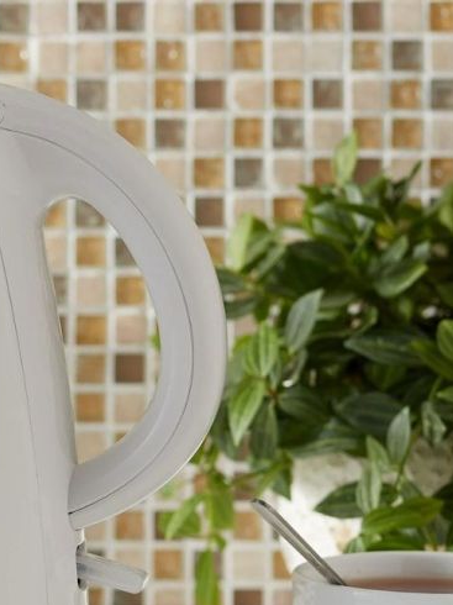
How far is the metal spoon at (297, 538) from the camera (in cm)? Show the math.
Edges: (254, 498), (341, 585)
Actual size across the view ≈ 4.4 cm
Size in the image = √((341 − 254)² + (585 − 498)²) = 123 px
Focal length ≈ 3130 px
Distance from the camera = focal length × actual size ÷ size in the image = 3130 × 4.4 ÷ 123 = 112.0 cm
